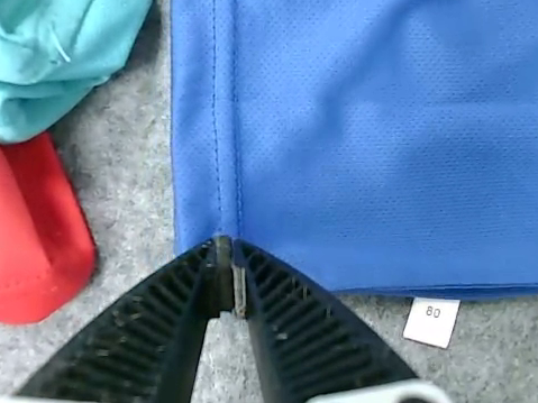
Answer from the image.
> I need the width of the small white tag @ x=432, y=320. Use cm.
roughly 1.4 centimetres
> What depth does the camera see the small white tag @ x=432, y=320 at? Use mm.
roughly 152 millimetres
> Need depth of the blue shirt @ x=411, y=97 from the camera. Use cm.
roughly 14.6 centimetres
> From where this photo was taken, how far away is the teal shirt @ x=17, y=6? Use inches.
roughly 4.8 inches
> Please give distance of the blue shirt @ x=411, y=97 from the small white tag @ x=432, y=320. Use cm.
roughly 6.6 centimetres
